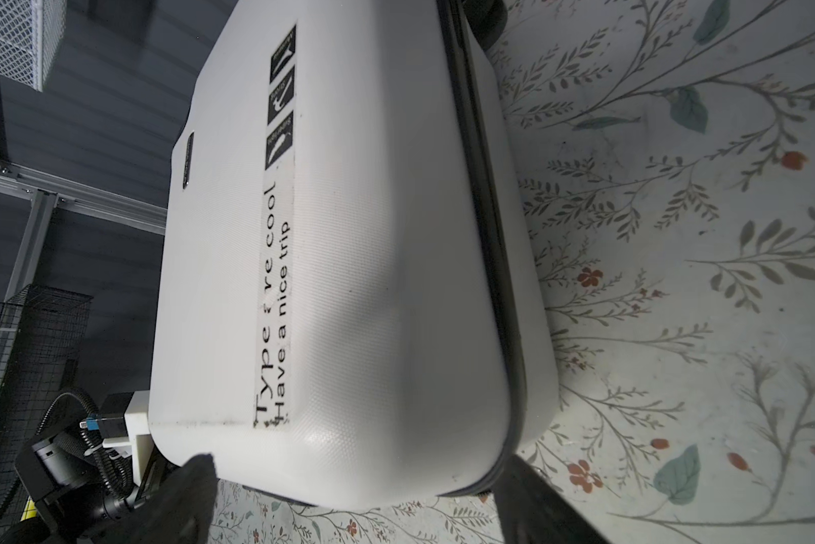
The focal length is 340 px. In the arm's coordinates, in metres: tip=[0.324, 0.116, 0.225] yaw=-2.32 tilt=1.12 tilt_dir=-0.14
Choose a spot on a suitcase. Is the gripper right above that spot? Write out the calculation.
Suitcase: at (291, 295)
Where the gripper would land: (598, 440)
Error right in the picture ≈ -0.041 m
Error up in the picture ≈ 0.060 m
Picture right, in the arm's axes = (cos(yaw), sin(yaw)) = (cos(-2.32), sin(-2.32)) = (-0.681, -0.732)
Picture up, in the arm's axes = (-sin(yaw), cos(yaw)) = (0.732, -0.681)
Move = error right * picture right + error up * picture up = -0.041 * (-0.681, -0.732) + 0.060 * (0.732, -0.681) = (0.072, -0.011) m
New position = tip + move = (0.324, 0.116) + (0.072, -0.011) = (0.396, 0.105) m
Distance to move = sqrt(0.072^2 + (-0.011)^2) = 0.073 m
Lined up (within 0.02 m)? 0.073 >= 0.02, so no
